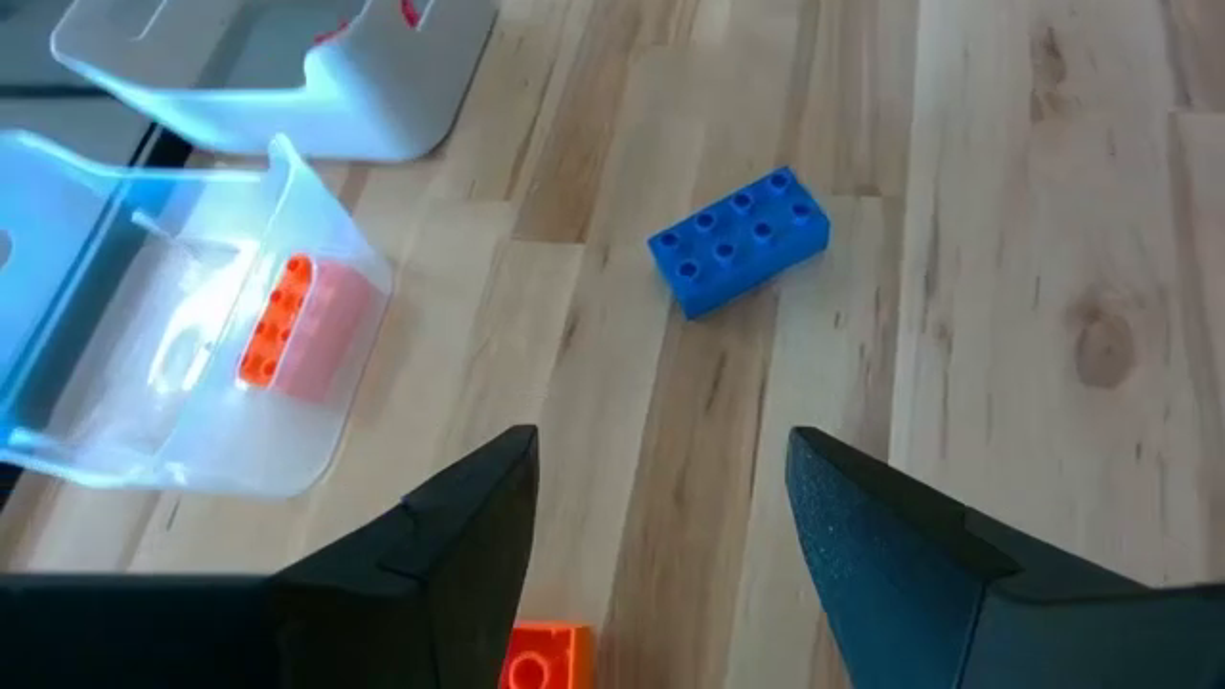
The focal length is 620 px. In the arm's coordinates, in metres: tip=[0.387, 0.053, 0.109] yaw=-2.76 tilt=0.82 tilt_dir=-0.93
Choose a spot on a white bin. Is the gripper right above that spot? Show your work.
White bin: pixel (222, 66)
Where the gripper would land: (740, 545)
Error right in the picture: about -0.288 m
Error up in the picture: about 0.290 m
Picture right, in the arm's axes = (cos(yaw), sin(yaw)) = (cos(-2.76), sin(-2.76)) = (-0.928, -0.372)
Picture up, in the arm's axes = (-sin(yaw), cos(yaw)) = (0.372, -0.928)
Move = error right * picture right + error up * picture up = -0.288 * (-0.928, -0.372) + 0.290 * (0.372, -0.928) = (0.375, -0.162) m
New position = tip + move = (0.387, 0.053) + (0.375, -0.162) = (0.762, -0.109) m
Length of the move = sqrt(0.375^2 + (-0.162)^2) = 0.408 m
Lined up (within 0.02 m)? 0.408 >= 0.02, so no
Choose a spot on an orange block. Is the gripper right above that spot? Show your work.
Orange block: pixel (538, 638)
Where the gripper would land: (740, 545)
Error right in the picture: about -0.066 m
Error up in the picture: about -0.030 m
Picture right, in the arm's axes = (cos(yaw), sin(yaw)) = (cos(-2.76), sin(-2.76)) = (-0.928, -0.372)
Picture up, in the arm's axes = (-sin(yaw), cos(yaw)) = (0.372, -0.928)
Move = error right * picture right + error up * picture up = -0.066 * (-0.928, -0.372) + (-0.030) * (0.372, -0.928) = (0.050, 0.052) m
New position = tip + move = (0.387, 0.053) + (0.050, 0.052) = (0.437, 0.105) m
Length of the move = sqrt(0.050^2 + 0.052^2) = 0.072 m
Lined up (within 0.02 m)? 0.072 >= 0.02, so no
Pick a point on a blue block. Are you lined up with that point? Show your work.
Blue block: pixel (758, 230)
Where the gripper would land: (740, 545)
Error right in the picture: about 0.018 m
Error up in the picture: about 0.112 m
Picture right, in the arm's axes = (cos(yaw), sin(yaw)) = (cos(-2.76), sin(-2.76)) = (-0.928, -0.372)
Picture up, in the arm's axes = (-sin(yaw), cos(yaw)) = (0.372, -0.928)
Move = error right * picture right + error up * picture up = 0.018 * (-0.928, -0.372) + 0.112 * (0.372, -0.928) = (0.025, -0.111) m
New position = tip + move = (0.387, 0.053) + (0.025, -0.111) = (0.412, -0.058) m
Length of the move = sqrt(0.025^2 + (-0.111)^2) = 0.114 m
Lined up (within 0.02 m)? 0.114 >= 0.02, so no
